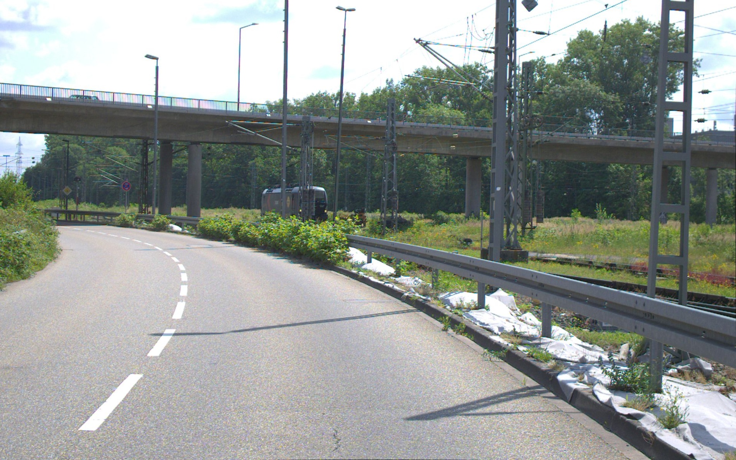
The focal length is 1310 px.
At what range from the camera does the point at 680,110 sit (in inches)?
521

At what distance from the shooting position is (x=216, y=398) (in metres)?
10.4

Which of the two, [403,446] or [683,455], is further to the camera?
[403,446]

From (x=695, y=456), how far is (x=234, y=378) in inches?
197

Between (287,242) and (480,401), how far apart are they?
31780mm

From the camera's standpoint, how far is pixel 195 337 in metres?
15.1

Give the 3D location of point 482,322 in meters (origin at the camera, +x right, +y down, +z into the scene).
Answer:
(1.41, 1.17, 15.81)

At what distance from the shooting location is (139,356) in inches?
515

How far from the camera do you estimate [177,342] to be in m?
14.5

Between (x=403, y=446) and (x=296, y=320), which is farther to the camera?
(x=296, y=320)

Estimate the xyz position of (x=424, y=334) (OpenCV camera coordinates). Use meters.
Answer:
(0.70, 1.28, 15.51)

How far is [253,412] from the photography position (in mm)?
9655

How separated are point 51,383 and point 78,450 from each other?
10.3 ft

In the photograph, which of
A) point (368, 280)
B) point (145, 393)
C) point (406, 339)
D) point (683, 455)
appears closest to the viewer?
point (683, 455)

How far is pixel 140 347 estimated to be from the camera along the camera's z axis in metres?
14.0

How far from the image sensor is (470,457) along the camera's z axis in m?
8.05

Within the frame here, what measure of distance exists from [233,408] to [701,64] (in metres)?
6.25

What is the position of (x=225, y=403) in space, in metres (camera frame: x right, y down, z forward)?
(-1.07, 1.36, 10.10)

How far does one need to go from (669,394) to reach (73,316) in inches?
391

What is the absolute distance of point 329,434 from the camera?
8.77m

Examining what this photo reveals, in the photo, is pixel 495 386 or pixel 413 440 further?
pixel 495 386

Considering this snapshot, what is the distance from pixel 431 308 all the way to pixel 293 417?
9.89 metres

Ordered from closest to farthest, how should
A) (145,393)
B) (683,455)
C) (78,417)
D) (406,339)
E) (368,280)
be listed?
(683,455) → (78,417) → (145,393) → (406,339) → (368,280)
